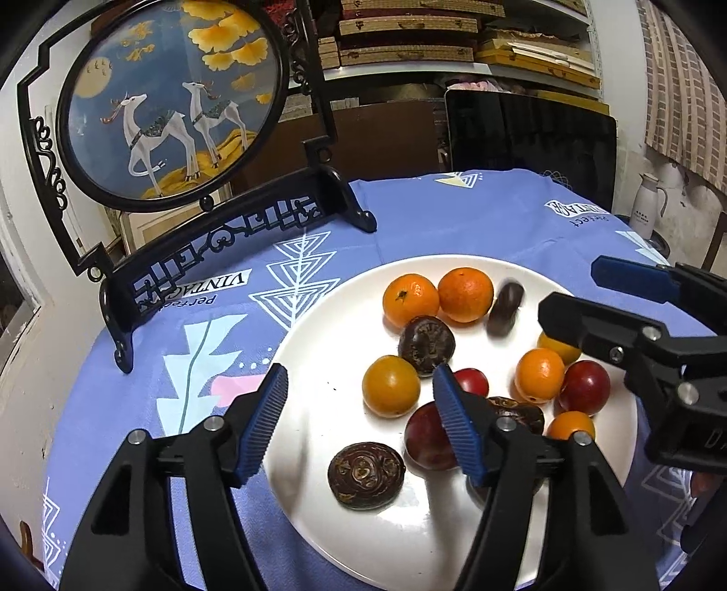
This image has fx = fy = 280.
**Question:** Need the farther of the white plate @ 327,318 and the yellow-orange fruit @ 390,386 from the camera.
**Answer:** white plate

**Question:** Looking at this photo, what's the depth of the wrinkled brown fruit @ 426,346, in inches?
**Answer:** 6.9

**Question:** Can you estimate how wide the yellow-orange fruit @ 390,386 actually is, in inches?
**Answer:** 1.4

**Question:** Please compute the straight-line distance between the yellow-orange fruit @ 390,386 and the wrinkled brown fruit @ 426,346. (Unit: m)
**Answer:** 0.039

